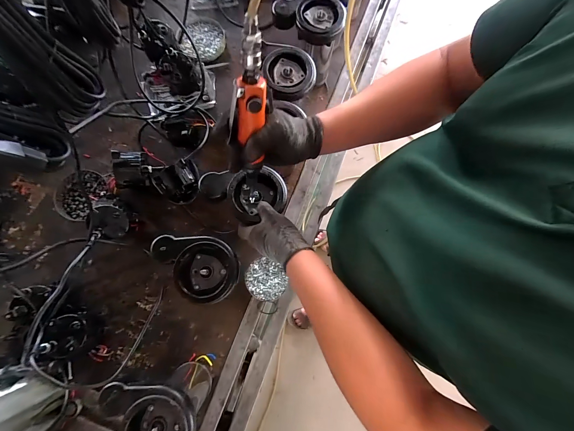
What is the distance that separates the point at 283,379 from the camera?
126.8 cm

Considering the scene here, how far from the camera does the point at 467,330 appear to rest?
7.98 inches

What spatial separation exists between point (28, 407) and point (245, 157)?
630 millimetres

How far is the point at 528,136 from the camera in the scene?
0.633ft

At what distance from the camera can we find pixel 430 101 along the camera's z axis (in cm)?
37.8

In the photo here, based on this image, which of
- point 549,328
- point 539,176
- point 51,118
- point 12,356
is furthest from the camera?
point 12,356

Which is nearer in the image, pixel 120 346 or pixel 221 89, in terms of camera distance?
pixel 120 346

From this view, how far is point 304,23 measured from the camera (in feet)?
1.90

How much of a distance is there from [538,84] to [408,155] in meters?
0.15

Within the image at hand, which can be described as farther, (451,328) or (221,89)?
(221,89)

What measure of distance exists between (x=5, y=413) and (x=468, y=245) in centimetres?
77.4

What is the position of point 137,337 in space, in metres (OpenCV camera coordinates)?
(-0.357, 0.292, 0.607)

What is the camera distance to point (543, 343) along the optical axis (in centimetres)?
16.0

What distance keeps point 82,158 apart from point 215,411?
0.73 metres

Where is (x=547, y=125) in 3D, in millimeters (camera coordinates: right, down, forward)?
(188, -65, 183)

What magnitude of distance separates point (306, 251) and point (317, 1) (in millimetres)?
598

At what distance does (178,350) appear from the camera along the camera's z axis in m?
0.61

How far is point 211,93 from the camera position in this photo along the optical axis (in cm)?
74.2

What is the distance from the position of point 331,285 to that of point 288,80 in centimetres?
44.8

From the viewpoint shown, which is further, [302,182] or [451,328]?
[302,182]

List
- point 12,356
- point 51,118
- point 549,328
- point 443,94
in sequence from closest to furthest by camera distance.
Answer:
point 549,328, point 51,118, point 443,94, point 12,356

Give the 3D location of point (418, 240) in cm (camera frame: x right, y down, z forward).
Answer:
(14.0, 2.7, 27.0)

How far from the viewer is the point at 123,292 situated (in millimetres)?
636
